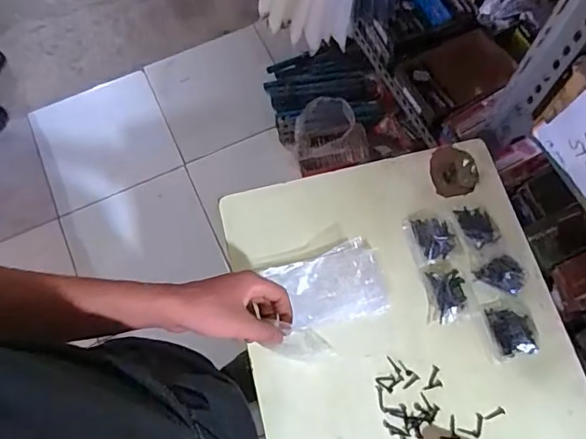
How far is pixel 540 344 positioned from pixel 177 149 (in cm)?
130.5

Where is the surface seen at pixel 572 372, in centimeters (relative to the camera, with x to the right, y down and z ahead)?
(34.7, 19.0, 63.4)

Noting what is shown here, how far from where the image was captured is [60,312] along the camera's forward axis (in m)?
0.443

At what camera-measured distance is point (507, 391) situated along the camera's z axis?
24.48 inches

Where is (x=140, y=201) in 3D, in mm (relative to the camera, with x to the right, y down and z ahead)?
(-463, -54, 1550)

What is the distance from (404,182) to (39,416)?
571 millimetres

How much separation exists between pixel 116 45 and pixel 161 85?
0.261m

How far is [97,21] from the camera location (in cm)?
176.6

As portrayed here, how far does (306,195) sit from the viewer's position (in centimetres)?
73.4

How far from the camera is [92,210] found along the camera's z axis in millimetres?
1523

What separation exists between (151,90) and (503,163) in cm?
116.1

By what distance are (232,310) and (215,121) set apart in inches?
50.02

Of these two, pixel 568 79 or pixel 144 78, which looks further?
pixel 144 78

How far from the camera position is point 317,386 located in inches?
25.00

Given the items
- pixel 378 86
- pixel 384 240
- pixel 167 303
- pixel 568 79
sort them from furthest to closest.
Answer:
pixel 378 86
pixel 384 240
pixel 568 79
pixel 167 303

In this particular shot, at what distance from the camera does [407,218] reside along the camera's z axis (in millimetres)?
706

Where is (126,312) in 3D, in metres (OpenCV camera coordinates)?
(-0.152, 0.085, 0.467)

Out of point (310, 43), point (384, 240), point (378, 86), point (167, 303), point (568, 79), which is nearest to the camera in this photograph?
point (167, 303)

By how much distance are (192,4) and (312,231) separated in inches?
52.59

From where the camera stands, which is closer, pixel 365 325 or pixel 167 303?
pixel 167 303

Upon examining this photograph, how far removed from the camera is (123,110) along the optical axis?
5.479 feet

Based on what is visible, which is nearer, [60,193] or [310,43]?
[310,43]

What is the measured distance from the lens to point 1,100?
175.1 cm
